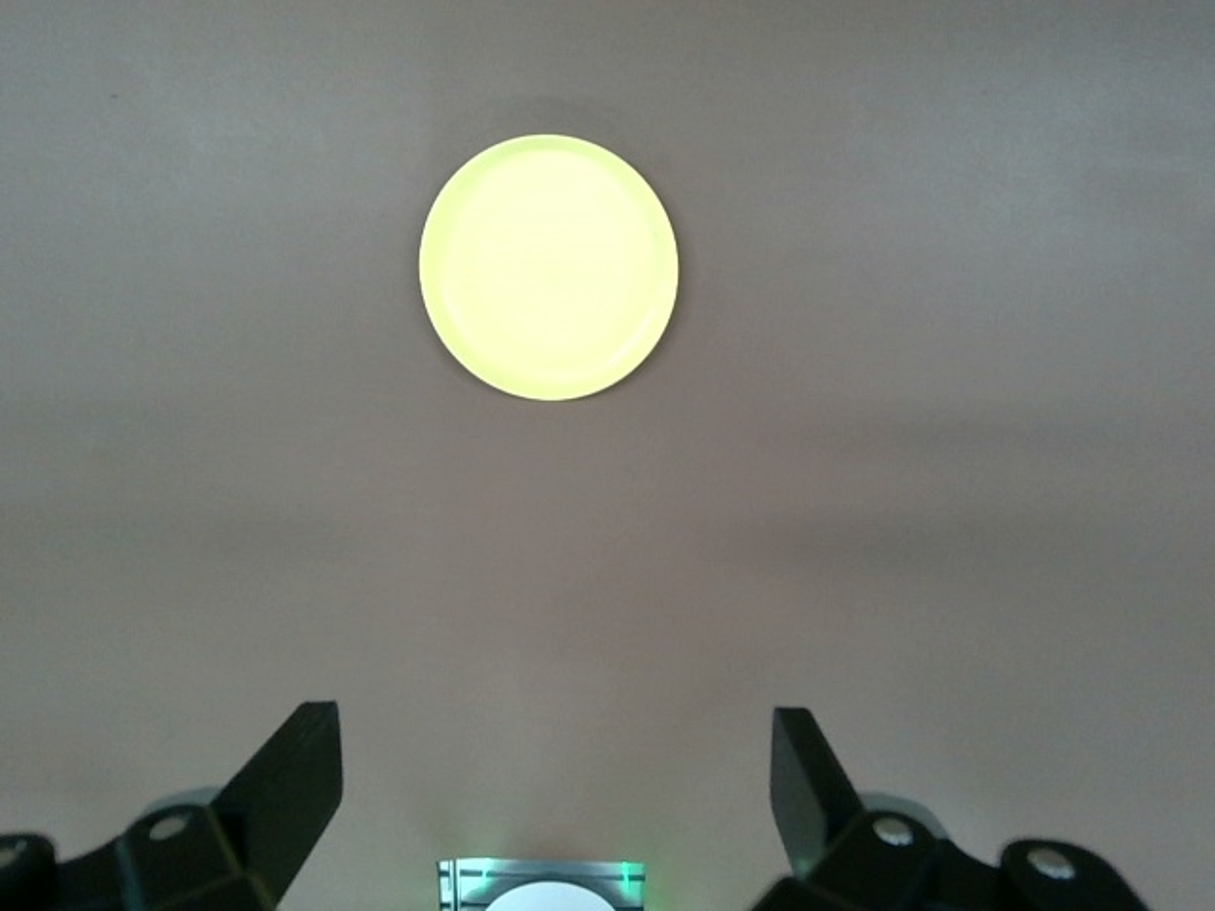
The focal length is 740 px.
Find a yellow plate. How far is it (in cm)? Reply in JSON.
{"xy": [547, 266], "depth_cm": 54.0}
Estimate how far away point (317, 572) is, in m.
0.610
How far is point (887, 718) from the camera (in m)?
0.648
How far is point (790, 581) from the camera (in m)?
0.612
